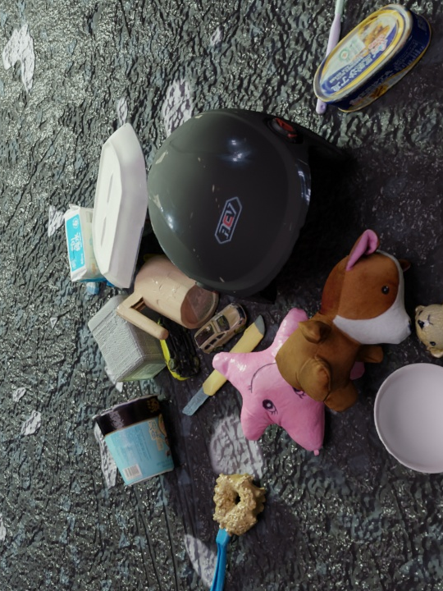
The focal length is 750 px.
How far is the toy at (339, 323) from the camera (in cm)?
86.3
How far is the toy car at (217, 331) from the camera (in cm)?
109.4
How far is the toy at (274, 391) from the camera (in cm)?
97.0
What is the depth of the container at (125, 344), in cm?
119.2
